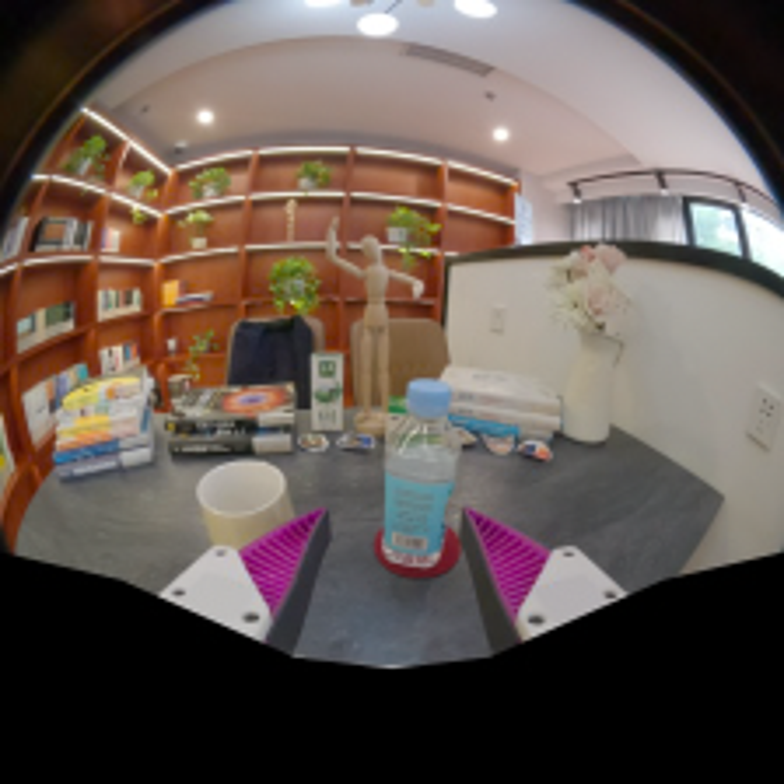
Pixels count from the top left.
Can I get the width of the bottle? 4.5 cm
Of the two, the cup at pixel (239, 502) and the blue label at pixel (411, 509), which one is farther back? the cup
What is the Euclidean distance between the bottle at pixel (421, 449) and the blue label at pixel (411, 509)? 4.7 cm
